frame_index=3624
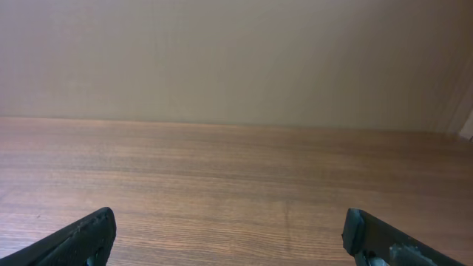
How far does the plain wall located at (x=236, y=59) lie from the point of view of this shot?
0.566 metres
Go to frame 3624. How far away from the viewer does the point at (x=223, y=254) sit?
0.288 metres
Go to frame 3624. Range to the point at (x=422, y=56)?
0.534 metres
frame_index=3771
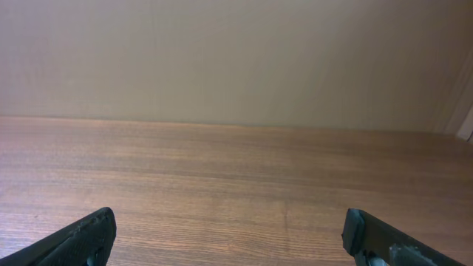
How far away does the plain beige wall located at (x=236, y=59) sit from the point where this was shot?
0.567 metres
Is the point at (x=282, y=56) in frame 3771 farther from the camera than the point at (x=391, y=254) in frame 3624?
yes
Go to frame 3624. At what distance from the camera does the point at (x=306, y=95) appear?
0.592 metres
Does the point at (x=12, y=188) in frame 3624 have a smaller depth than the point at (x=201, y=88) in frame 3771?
yes
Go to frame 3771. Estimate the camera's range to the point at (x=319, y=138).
0.574 metres
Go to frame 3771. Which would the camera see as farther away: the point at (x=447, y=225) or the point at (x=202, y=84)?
the point at (x=202, y=84)
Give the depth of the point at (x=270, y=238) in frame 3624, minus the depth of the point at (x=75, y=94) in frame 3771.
-0.320 metres
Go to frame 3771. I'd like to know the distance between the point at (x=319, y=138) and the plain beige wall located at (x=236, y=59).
0.272 metres
